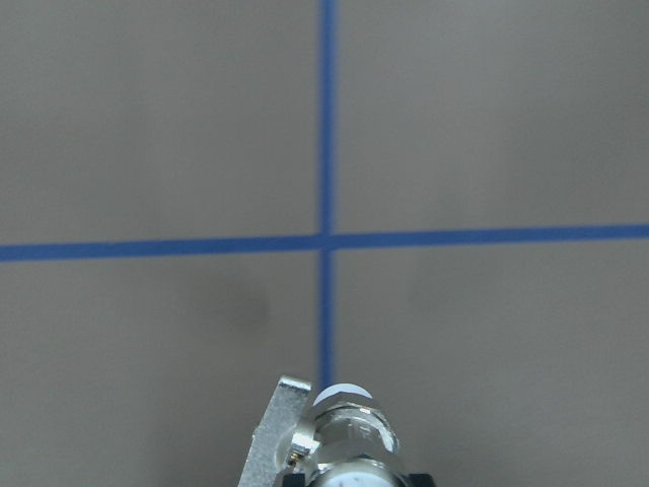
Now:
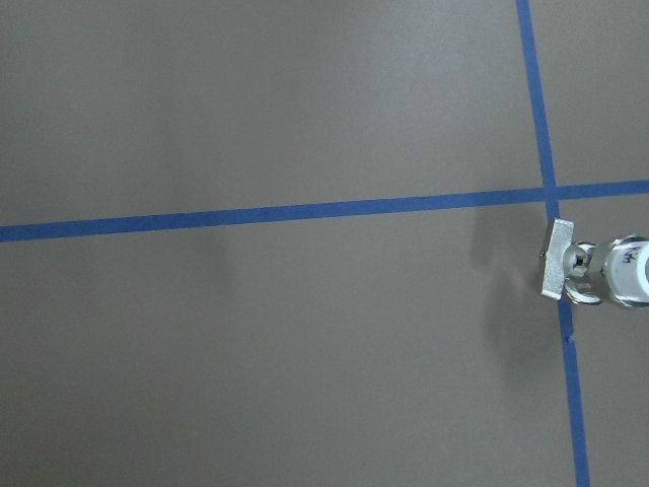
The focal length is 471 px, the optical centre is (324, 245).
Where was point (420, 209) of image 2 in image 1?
out of view
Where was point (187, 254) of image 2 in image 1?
[493, 268]
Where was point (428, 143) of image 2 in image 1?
out of view
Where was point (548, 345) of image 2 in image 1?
out of view
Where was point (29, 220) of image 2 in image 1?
[352, 230]
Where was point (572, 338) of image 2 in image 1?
out of view
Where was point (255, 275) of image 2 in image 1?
[553, 292]
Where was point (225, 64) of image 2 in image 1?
[537, 82]
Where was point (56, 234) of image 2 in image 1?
[376, 245]
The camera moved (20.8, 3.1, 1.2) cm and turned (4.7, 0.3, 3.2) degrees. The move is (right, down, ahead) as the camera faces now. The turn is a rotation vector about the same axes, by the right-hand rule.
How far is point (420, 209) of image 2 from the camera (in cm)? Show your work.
Match in image 1: out of view, so can't triangulate
Estimated depth ~ 33.2 cm
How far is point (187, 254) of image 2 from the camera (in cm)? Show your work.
Match in image 1: (493, 268)
Lens distortion: small
Without the rotation = (493, 268) rotated by (-4.7, -0.3, -3.2) degrees = (493, 297)
Parallax in x = 493 - 187 = 306 px
Pixels from centre = 493 - 324 = 169 px
Depth = (focal length * move right - pixels from centre * move ahead) / parallax = (471 * 20.8 - 169 * 1.2) / 306 = (9796.8 - 202.8) / 306 = 9594 / 306 = 31.4 cm
